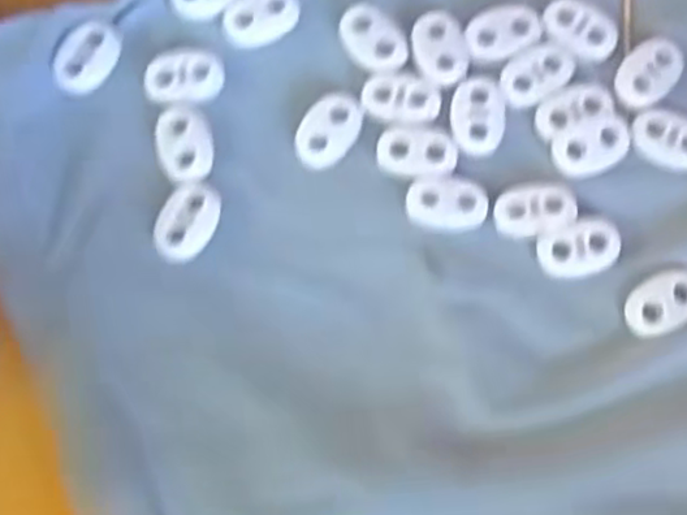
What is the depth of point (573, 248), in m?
0.228
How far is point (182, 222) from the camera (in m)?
0.231
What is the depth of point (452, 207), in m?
0.230
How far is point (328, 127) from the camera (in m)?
0.235
